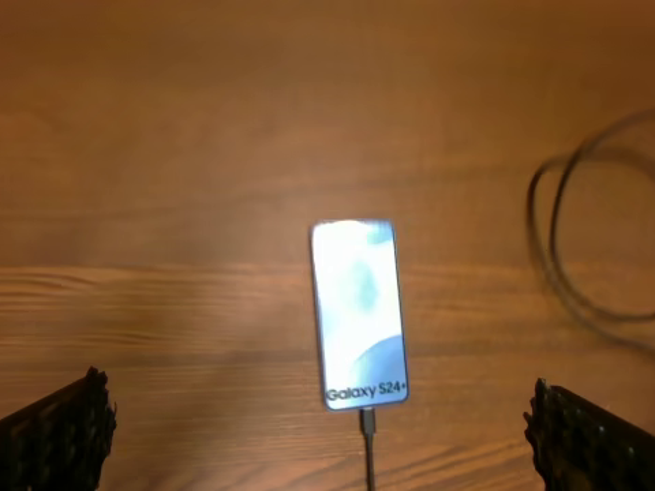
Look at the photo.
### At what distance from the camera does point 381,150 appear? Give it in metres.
0.416

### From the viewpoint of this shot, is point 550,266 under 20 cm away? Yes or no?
no

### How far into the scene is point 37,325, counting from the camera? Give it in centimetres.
33.1

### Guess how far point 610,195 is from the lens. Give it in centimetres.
47.2

